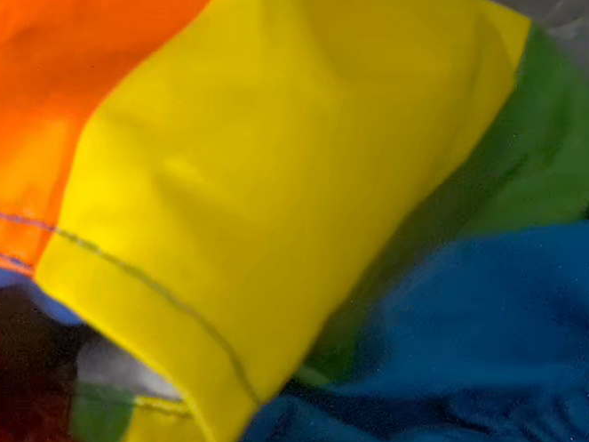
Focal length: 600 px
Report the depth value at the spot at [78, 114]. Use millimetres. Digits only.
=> 88
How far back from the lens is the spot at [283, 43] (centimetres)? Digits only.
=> 10.4
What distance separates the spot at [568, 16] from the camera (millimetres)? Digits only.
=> 208
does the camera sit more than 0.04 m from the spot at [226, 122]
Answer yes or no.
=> Yes.
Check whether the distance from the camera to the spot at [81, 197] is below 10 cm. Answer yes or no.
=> Yes.
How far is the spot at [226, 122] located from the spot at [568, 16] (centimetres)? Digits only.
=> 14.1
